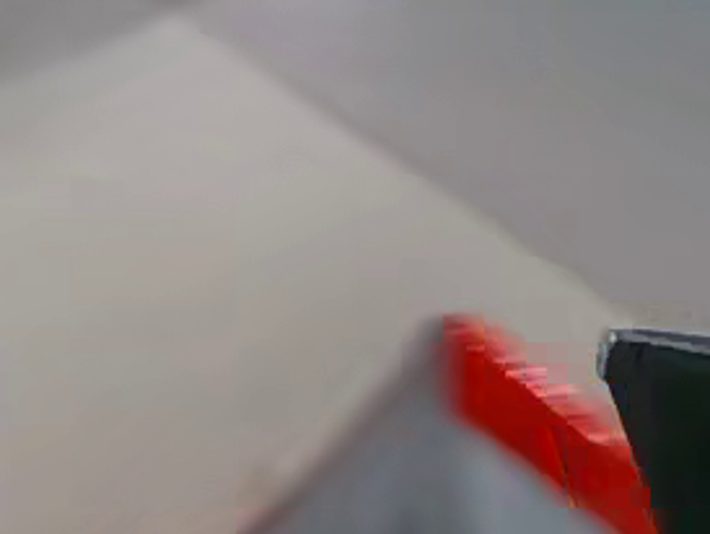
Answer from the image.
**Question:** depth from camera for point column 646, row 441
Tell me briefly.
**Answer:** Depth: 10.2 centimeters.

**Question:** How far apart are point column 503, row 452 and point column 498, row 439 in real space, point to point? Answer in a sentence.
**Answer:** I get 0.3 centimeters.

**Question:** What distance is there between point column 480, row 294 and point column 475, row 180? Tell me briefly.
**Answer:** Somewhere around 4.6 centimeters.

